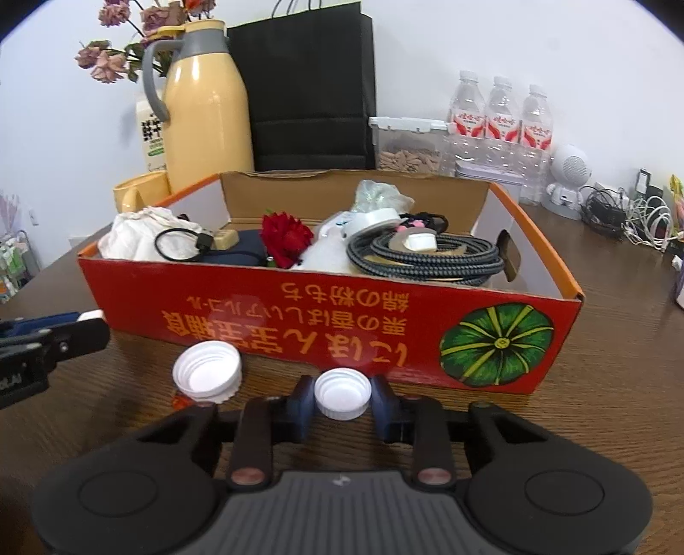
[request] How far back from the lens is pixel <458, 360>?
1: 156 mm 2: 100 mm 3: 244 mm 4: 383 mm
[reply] 1
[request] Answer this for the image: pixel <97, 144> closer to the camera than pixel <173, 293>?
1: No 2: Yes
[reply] 1
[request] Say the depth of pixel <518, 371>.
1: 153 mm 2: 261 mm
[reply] 1
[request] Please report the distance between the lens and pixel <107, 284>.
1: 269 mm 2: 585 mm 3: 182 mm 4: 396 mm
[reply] 3
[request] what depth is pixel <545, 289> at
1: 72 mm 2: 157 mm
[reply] 2
